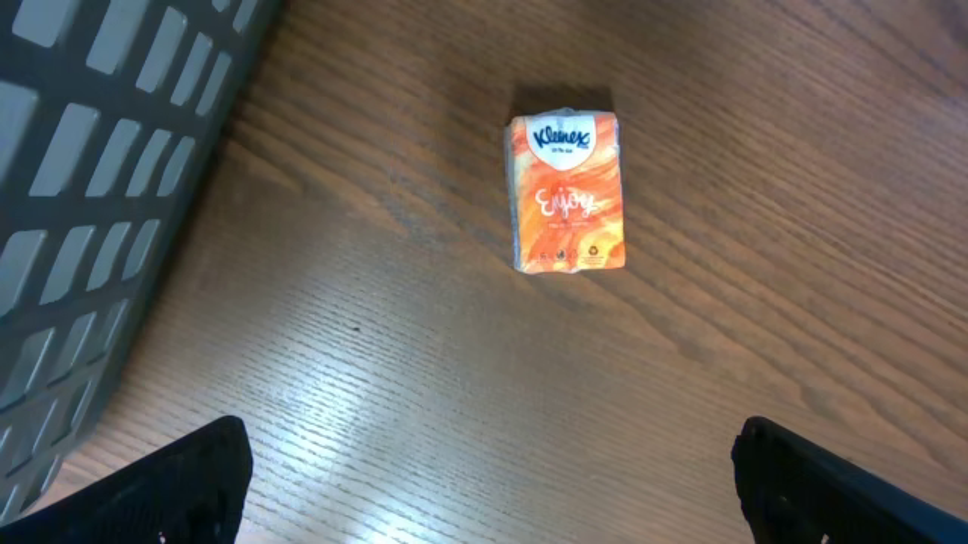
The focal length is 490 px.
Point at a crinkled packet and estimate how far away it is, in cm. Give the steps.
Pixel: (563, 141)
Opposite edges: (560, 111), (568, 271)
Apparent size = sqrt((568 - 560)^2 + (271 - 111)^2) = 160 px
True size ≈ 7.5 cm
Depth = focal length * true size / apparent size = 490 * 7.5 / 160 = 23.0 cm
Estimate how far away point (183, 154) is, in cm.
19.4
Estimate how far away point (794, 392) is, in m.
0.283
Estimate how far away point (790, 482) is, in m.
0.077
